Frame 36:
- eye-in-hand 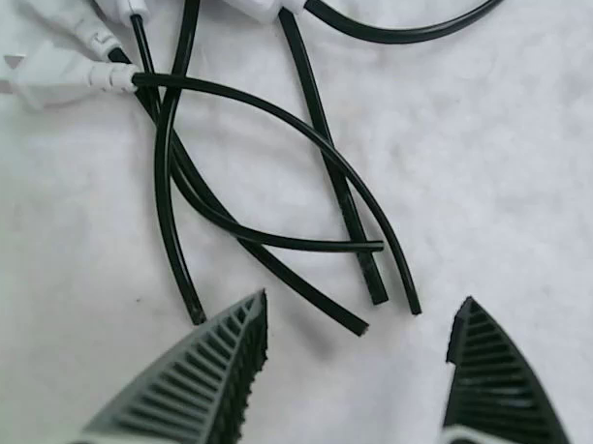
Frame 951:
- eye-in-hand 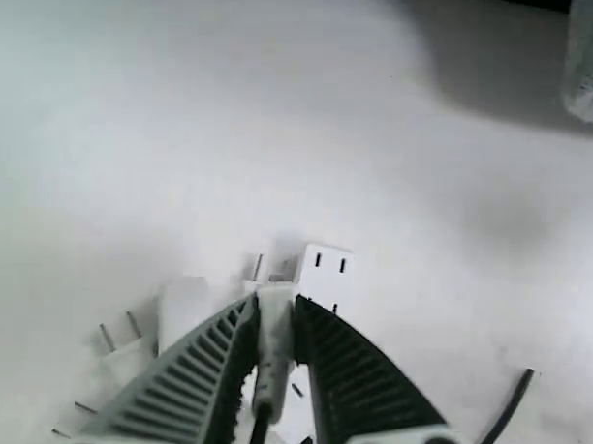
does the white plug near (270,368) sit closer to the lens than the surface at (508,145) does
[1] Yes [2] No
[1] Yes
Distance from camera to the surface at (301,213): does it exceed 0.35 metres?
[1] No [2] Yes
[1] No
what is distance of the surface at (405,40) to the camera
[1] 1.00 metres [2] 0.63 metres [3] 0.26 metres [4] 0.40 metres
[3] 0.26 metres
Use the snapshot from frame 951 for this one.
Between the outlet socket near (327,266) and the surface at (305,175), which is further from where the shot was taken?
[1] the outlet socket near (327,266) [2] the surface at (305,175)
[2] the surface at (305,175)
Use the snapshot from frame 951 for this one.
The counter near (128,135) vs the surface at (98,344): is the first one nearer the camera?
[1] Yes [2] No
[2] No
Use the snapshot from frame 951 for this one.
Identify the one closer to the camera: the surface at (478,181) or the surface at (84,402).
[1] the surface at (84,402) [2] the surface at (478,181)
[1] the surface at (84,402)
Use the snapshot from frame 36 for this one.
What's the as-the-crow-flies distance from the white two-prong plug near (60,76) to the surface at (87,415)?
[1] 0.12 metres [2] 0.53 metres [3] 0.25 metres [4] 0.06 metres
[1] 0.12 metres
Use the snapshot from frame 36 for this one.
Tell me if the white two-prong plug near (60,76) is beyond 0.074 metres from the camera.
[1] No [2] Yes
[2] Yes
